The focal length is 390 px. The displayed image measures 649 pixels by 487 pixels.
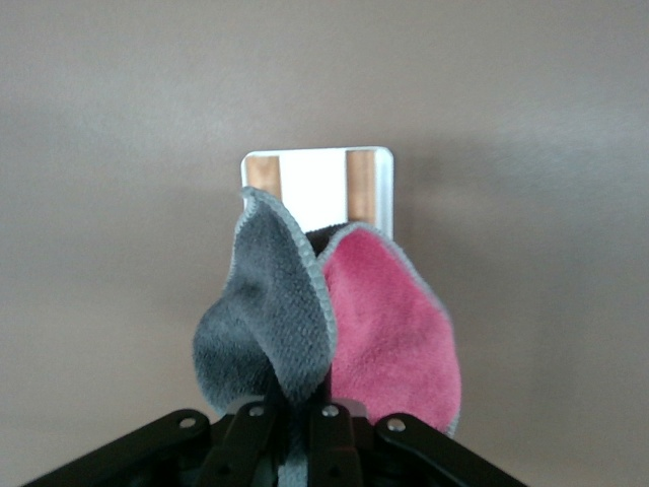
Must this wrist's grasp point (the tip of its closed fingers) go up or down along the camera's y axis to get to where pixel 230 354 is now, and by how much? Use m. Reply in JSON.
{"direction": "up", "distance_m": 0.022}

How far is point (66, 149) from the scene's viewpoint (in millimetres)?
283

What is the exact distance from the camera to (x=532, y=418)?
335 millimetres

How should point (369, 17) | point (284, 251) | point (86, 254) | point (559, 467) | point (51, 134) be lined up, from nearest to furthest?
point (284, 251), point (369, 17), point (51, 134), point (86, 254), point (559, 467)

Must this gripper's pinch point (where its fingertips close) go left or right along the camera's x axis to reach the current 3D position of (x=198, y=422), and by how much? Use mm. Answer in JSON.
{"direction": "left", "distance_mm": 26}

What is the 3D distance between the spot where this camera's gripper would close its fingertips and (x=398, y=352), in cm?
4.6

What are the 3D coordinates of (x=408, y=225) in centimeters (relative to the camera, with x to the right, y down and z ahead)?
(6.0, -1.6, 29.3)

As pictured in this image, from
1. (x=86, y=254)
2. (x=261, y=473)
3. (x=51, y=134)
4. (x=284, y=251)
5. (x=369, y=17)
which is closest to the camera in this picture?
(x=261, y=473)

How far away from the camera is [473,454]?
9.9cm

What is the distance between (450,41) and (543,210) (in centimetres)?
13.8

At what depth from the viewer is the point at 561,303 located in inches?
12.11

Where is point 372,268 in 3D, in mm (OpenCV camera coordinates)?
(21, 10, 183)

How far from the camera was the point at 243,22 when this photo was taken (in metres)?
0.260

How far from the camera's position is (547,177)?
283 millimetres

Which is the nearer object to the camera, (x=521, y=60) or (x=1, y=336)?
(x=521, y=60)

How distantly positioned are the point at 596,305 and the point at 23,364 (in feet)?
1.552

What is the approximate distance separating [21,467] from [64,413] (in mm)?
74

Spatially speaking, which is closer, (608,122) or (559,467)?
(608,122)

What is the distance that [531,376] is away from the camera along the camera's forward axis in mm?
325

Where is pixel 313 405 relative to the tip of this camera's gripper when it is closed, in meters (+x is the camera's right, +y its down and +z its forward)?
(0.006, -0.011, -0.038)

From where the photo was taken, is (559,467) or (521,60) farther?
(559,467)

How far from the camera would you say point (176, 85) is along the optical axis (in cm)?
27.1

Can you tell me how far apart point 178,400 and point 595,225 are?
36.3cm

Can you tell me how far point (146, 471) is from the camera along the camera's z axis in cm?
9.6

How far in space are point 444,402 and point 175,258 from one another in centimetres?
22.0

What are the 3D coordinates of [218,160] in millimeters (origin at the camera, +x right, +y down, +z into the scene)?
(-79, -63, 283)

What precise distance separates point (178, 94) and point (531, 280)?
0.295 m
